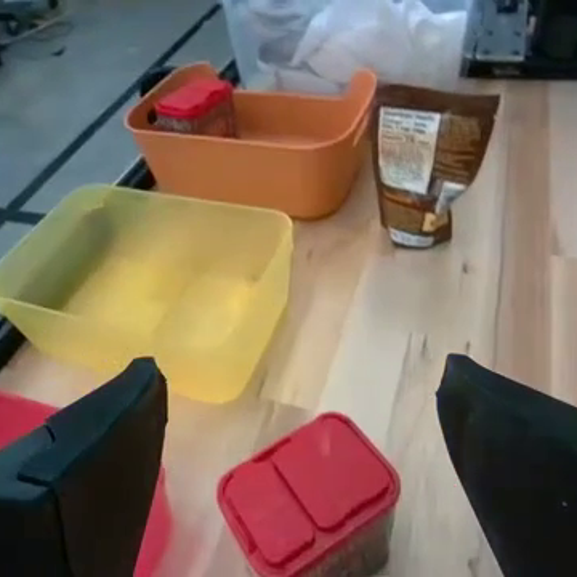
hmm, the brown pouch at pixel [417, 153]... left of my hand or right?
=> right
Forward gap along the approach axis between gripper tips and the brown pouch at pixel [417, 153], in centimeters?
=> 28.9
